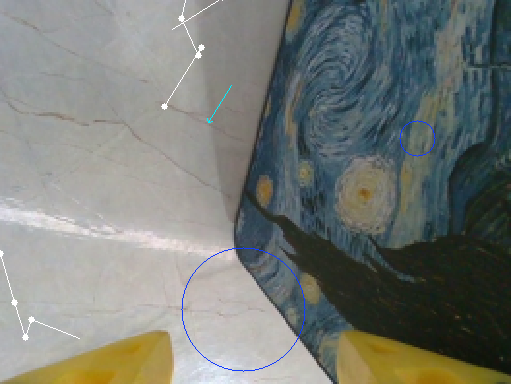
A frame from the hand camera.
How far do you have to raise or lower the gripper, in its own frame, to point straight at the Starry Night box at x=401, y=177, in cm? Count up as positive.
4.1
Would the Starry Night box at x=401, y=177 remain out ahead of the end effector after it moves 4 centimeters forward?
no
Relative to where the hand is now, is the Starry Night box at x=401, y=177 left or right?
right
